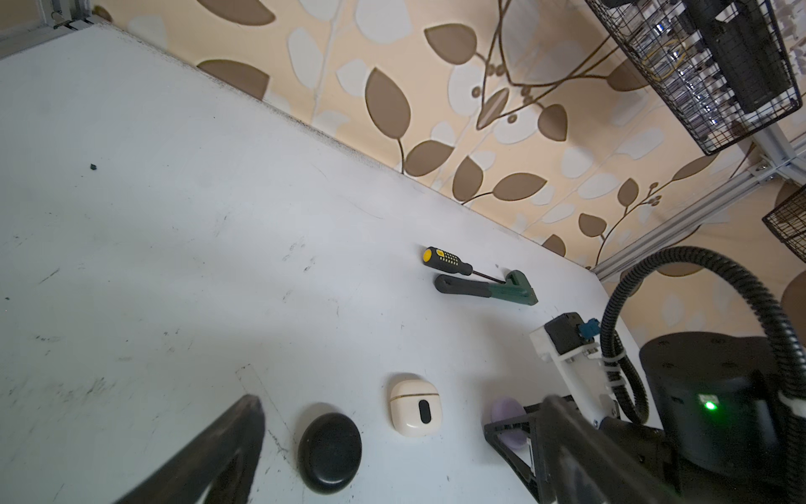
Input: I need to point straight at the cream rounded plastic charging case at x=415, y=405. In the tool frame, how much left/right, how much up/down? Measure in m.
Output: 0.015 m to the right, then 0.150 m down
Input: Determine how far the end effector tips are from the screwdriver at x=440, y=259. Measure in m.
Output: Around 0.324 m
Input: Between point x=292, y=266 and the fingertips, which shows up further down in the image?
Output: The fingertips
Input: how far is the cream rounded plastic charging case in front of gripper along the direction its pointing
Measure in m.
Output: Around 0.113 m
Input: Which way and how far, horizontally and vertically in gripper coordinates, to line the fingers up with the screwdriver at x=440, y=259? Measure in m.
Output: 0.060 m to the right, then 0.107 m down
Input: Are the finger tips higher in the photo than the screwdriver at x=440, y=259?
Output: No
